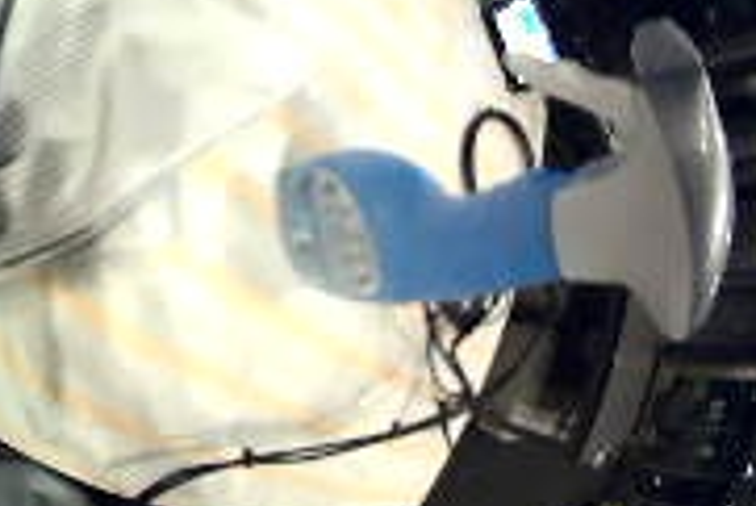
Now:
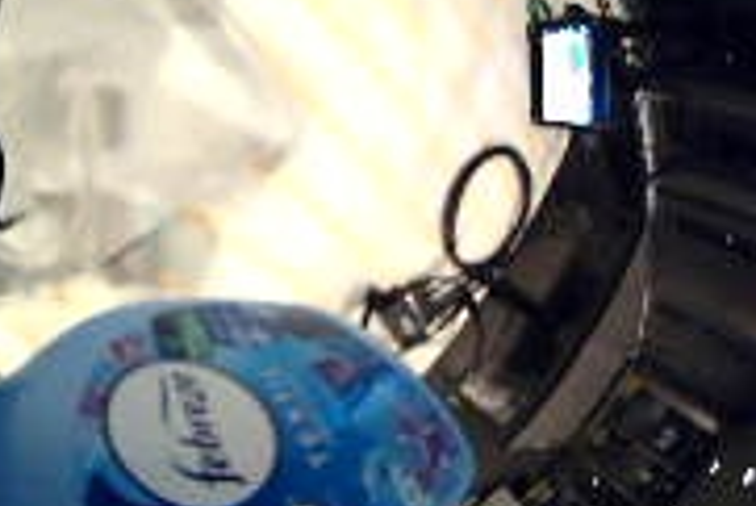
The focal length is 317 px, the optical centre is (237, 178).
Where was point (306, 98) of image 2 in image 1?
[317, 59]
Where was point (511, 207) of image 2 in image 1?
[517, 162]
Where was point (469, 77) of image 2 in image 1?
[446, 49]
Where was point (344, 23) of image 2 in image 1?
[334, 3]
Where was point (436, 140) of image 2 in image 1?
[435, 100]
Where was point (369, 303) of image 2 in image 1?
hidden
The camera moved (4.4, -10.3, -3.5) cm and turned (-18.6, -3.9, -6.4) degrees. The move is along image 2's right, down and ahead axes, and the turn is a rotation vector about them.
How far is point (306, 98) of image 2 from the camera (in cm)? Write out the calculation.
Match in image 1: (317, 59)
Lens distortion: small
Corrected for the turn = (317, 59) rotated by (18.6, 3.9, 6.4) degrees = (382, -71)
Disparity in y = -71 - 98 = -169 px
Pixels from centre = -71 - 178 = -249 px
Depth = (focal length * move down - pixels from centre * move ahead) / disparity = (317 * (-10.3) - (-249) * (-3.5)) / (-169) = (-3265.1 - 871.5) / (-169) = -4136.6 / (-169) = 24.5 cm
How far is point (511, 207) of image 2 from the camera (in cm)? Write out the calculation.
Match in image 1: (517, 162)
Lens distortion: too large to triangulate
Depth ~ 31.0 cm
